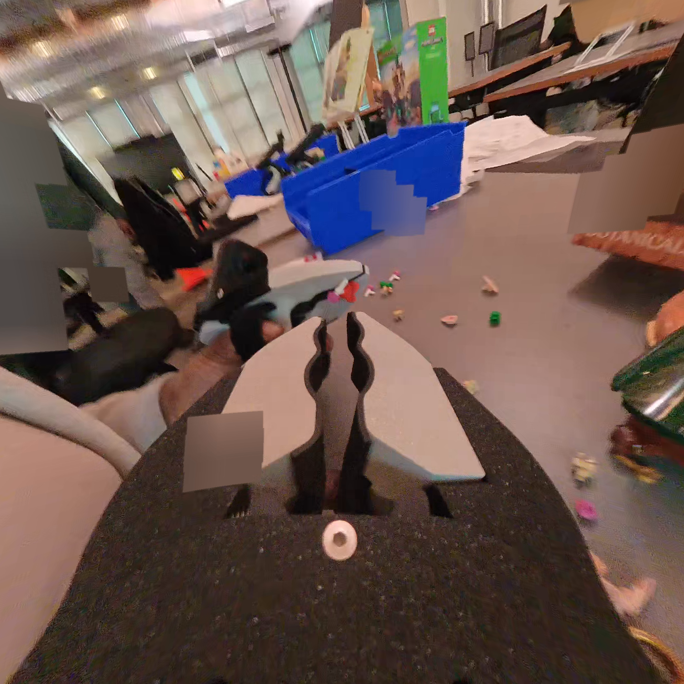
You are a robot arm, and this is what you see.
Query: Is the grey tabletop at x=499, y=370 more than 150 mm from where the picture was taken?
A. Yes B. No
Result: A.
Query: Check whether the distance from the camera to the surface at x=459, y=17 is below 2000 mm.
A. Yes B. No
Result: B.
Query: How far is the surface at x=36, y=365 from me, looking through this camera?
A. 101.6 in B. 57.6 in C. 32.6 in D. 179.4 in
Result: C.
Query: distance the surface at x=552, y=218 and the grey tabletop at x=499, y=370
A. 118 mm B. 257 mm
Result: B.
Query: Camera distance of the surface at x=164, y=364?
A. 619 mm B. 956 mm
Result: B.
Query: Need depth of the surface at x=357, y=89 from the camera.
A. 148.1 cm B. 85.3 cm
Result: B.
